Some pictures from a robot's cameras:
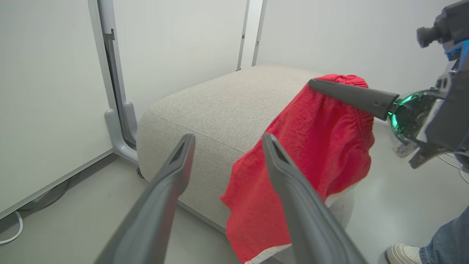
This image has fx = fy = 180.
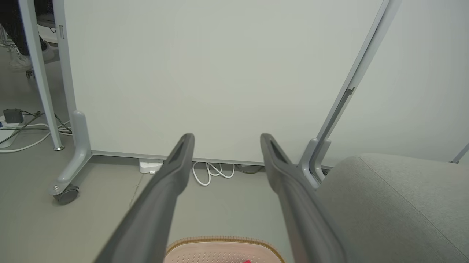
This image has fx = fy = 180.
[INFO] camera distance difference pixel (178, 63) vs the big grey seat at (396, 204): 6 inches
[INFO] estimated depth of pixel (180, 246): 16 inches
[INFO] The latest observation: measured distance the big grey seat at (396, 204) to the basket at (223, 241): 17 inches
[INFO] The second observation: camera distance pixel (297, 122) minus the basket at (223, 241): 13 inches
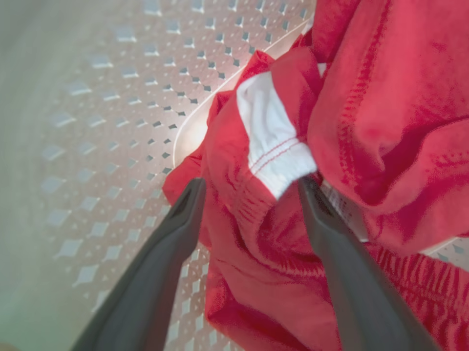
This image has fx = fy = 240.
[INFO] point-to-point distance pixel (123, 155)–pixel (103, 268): 3 inches
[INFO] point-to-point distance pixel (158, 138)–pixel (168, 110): 1 inch
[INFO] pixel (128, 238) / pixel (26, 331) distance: 3 inches
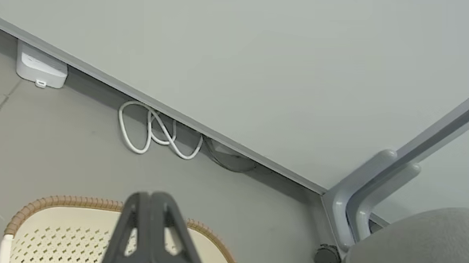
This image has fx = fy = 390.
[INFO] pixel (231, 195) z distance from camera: 34 inches
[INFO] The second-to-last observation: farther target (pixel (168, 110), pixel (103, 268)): pixel (168, 110)
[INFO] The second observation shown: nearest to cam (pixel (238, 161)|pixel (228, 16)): pixel (228, 16)
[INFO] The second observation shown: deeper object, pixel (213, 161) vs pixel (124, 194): pixel (213, 161)
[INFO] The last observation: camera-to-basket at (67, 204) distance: 16 inches
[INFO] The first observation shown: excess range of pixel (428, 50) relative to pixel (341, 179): 30 inches
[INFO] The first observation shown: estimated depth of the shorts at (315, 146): 8 inches
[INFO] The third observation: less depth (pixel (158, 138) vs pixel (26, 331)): pixel (26, 331)
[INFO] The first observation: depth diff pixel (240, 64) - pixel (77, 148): 39 inches
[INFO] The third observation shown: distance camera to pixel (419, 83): 3 inches
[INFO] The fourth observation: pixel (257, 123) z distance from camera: 33 inches
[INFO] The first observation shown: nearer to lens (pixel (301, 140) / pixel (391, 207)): pixel (301, 140)
